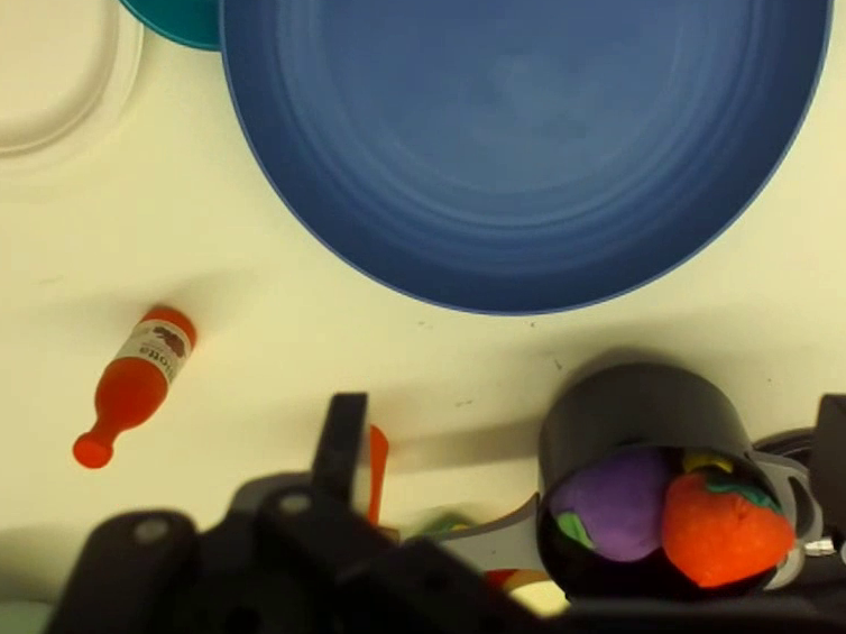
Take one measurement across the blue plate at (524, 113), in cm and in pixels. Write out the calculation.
Actual size ≈ 24.6 cm
Edges: (236, 113), (806, 113)
Apparent size = 806 - 236 = 570 px
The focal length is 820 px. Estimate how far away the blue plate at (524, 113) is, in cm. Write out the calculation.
Depth = focal length * actual size / apparent size = 820 * 24.6 / 570 = 35.4 cm
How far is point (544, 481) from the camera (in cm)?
39.9
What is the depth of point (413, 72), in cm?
38.2
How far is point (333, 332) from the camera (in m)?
0.452
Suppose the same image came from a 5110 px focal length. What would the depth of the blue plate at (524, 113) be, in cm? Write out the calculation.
Depth = focal length * actual size / apparent size = 5110 * 24.6 / 570 = 220.5 cm
